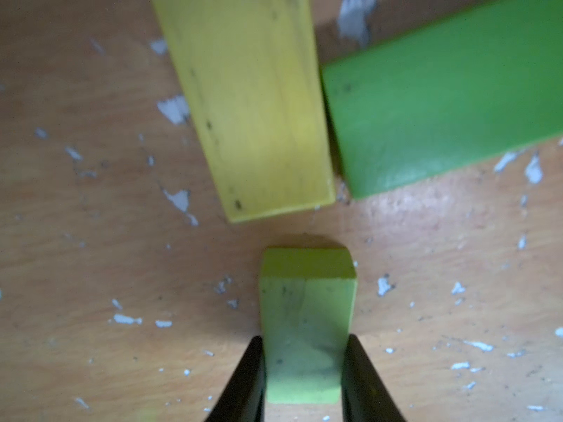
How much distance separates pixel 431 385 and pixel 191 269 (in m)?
0.123

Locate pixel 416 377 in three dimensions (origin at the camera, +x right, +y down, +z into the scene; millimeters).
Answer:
(64, 74, 107)

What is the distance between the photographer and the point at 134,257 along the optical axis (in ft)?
0.279

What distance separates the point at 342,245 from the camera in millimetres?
79

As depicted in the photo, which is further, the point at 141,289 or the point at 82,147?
the point at 141,289

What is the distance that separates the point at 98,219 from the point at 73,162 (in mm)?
17

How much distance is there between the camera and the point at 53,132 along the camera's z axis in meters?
0.069

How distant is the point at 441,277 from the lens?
8.2 centimetres

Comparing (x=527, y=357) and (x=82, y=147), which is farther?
(x=527, y=357)

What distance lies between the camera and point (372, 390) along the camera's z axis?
0.064 m

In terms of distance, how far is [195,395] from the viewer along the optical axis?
118 mm

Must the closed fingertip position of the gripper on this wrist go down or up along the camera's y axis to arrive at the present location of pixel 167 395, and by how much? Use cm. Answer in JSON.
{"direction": "down", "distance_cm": 3.3}

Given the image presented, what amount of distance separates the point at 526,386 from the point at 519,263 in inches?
3.14

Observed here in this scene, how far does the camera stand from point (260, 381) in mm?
81

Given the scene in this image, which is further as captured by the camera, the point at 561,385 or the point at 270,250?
the point at 561,385

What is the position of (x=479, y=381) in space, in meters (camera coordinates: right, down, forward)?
(0.097, 0.078, 0.107)

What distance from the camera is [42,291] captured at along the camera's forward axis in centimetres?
9.4

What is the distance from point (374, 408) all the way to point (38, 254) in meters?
0.115

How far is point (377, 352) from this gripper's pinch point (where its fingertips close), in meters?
0.036

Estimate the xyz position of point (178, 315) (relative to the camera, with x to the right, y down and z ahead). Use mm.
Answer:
(-40, 38, 96)

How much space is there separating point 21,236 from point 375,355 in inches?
5.42

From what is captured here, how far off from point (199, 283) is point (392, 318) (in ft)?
0.249

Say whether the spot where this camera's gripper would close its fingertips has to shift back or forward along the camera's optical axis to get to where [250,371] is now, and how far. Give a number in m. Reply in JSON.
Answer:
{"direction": "back", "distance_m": 0.020}

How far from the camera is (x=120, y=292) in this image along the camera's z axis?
0.092 metres

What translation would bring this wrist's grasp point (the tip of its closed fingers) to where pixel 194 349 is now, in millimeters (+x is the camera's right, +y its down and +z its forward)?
(-45, 4, 10)
